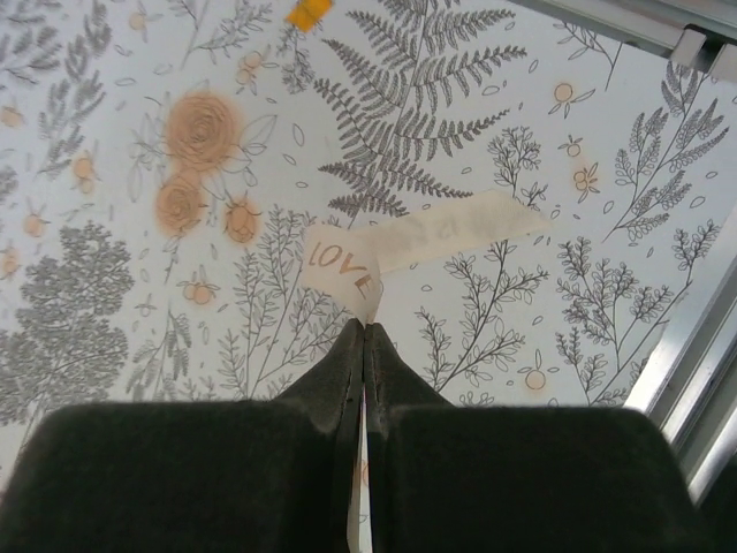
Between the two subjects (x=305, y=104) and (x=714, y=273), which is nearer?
(x=714, y=273)

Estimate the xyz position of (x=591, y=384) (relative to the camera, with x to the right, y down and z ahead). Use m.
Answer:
(0.102, 0.051, 0.208)

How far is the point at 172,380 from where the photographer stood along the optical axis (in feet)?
0.821

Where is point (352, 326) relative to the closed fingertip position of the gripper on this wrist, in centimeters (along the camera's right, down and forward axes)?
(-0.4, -0.3, -0.8)

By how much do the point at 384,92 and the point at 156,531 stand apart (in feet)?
0.749

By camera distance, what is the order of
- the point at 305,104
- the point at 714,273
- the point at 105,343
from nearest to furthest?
1. the point at 714,273
2. the point at 305,104
3. the point at 105,343

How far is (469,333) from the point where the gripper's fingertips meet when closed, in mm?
86

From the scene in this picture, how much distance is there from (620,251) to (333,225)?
137 millimetres

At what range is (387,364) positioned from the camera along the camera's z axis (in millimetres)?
104

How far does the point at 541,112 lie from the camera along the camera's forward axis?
214mm

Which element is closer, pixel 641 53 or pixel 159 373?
pixel 641 53

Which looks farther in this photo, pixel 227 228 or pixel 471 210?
pixel 227 228

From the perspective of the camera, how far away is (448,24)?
22.3cm

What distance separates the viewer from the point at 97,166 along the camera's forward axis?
0.261 metres

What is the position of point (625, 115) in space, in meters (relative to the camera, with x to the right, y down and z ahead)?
(0.117, -0.073, 0.207)

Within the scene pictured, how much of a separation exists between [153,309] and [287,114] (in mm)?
131

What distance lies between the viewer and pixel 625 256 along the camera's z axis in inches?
8.12

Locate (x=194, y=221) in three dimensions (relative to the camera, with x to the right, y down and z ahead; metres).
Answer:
(-0.097, -0.029, 0.249)

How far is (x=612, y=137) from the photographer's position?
0.208 m

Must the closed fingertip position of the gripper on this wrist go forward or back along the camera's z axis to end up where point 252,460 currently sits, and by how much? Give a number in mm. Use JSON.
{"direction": "back", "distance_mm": 117}

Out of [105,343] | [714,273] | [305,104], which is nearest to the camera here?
[714,273]

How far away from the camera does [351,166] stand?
0.760ft

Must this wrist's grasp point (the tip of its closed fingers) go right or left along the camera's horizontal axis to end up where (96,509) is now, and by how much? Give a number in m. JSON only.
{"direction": "left", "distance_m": 0.017}

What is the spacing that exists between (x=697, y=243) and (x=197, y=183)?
249 millimetres

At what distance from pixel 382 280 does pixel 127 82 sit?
7.39 inches

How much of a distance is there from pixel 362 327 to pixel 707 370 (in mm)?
167

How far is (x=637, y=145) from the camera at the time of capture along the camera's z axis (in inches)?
8.10
